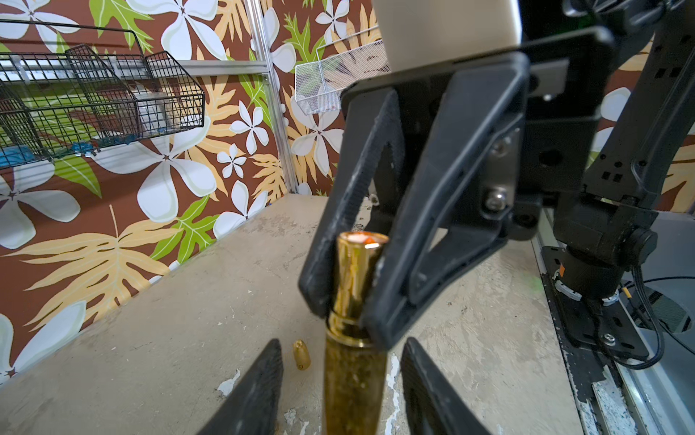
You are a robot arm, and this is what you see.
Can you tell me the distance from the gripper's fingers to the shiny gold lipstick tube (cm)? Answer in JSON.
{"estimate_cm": 3.4}

